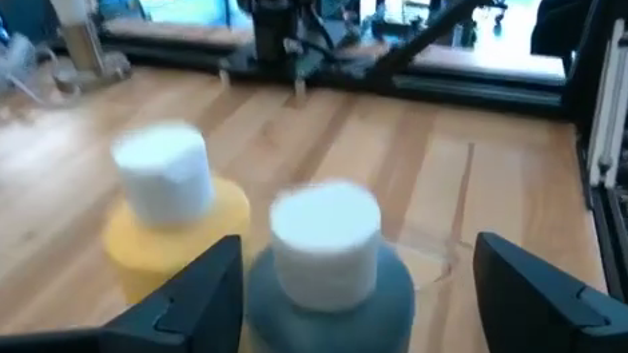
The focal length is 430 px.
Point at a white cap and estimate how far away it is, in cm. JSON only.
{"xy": [159, 153], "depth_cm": 13.0}
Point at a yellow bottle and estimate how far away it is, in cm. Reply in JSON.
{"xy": [183, 207], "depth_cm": 13.4}
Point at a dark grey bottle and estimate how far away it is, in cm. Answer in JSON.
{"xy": [332, 345], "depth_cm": 9.9}
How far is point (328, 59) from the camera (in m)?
0.566
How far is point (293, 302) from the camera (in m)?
0.103
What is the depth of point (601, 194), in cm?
37.1
